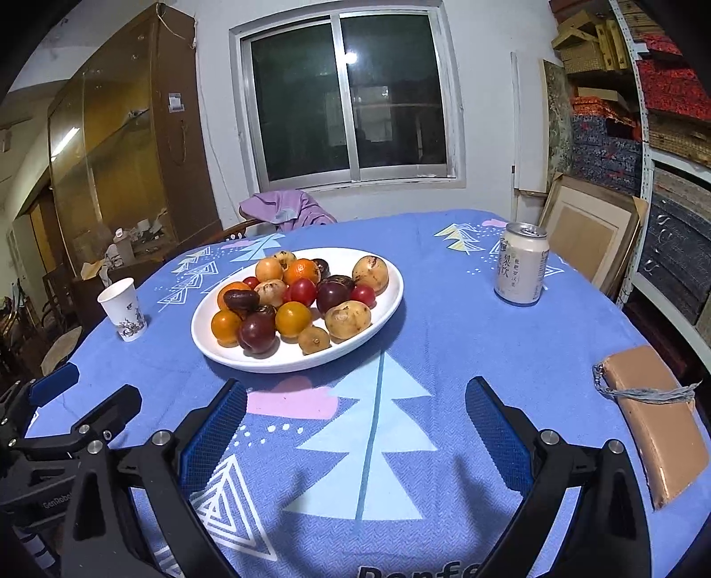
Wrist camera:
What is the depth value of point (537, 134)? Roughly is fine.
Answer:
Close to 101 centimetres.
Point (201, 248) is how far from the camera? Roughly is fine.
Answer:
It's 66 centimetres away.
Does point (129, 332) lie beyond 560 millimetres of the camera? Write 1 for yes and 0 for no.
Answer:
0
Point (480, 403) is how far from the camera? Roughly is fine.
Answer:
Depth: 9 centimetres.
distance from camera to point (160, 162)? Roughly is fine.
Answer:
85 centimetres, roughly.
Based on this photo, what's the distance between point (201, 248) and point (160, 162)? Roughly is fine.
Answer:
That's roughly 67 centimetres.
